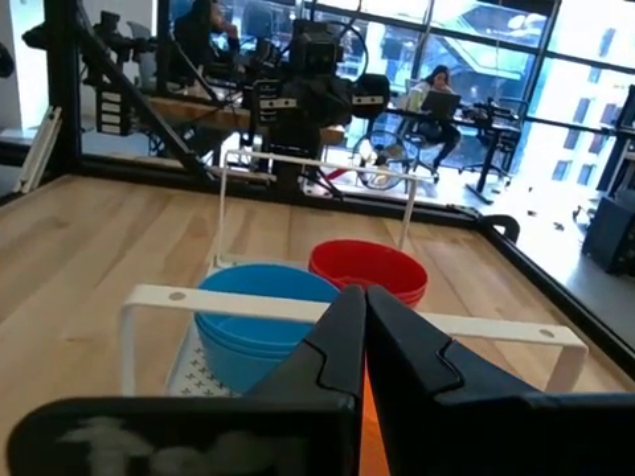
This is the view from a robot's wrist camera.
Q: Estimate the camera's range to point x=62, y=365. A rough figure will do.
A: 1 ft
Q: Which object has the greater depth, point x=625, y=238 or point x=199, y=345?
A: point x=625, y=238
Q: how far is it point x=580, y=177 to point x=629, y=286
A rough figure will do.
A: 7 ft
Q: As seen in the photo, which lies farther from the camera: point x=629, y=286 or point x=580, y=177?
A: point x=580, y=177
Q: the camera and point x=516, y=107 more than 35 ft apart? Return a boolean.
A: false
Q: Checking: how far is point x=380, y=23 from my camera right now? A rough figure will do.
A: 15 ft
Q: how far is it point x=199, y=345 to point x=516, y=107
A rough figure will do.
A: 17 ft
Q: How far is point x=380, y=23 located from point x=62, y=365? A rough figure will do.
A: 16 ft
